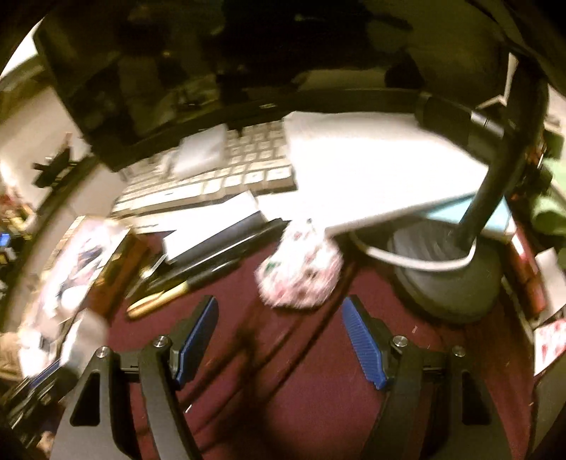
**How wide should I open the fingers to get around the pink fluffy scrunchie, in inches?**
Roughly 1.8 in.

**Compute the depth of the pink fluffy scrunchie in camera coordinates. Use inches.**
Roughly 5.1 in.

